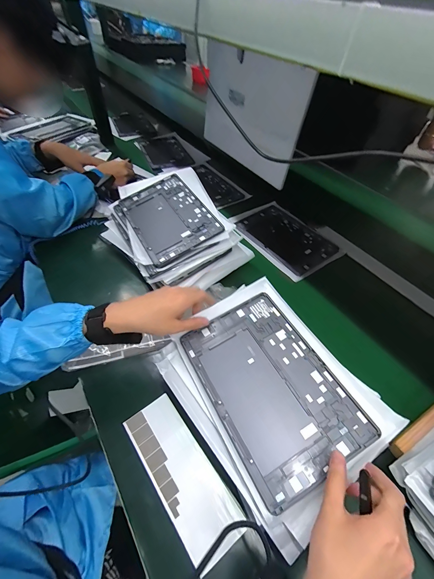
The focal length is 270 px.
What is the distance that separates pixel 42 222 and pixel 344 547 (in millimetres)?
790

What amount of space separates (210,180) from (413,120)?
35.25 inches

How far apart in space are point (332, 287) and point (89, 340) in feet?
2.086

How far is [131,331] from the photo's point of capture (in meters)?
0.377

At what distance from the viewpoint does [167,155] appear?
1076mm

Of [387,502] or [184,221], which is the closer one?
[387,502]

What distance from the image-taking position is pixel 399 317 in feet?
2.286

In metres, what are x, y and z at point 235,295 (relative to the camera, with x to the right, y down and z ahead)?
(0.032, 0.010, 0.472)

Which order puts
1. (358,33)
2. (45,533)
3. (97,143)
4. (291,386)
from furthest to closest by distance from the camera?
1. (97,143)
2. (45,533)
3. (291,386)
4. (358,33)

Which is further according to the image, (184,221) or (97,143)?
(97,143)

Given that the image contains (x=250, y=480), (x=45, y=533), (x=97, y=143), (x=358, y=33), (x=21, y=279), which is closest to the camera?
(x=358, y=33)

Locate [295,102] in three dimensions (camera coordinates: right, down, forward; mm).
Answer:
(186, -447, 637)

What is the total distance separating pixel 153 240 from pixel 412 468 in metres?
0.572

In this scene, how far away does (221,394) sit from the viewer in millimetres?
382

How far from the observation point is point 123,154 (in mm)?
982

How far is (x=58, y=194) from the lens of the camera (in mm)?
654

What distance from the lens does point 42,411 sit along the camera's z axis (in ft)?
2.649

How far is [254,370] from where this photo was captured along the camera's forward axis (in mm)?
398

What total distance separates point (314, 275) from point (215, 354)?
1.497ft

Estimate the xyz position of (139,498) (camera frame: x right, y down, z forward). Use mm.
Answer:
(-110, 299, 383)

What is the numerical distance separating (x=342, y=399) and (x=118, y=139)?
1.211m

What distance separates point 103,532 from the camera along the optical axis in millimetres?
456

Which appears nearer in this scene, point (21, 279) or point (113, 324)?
point (113, 324)
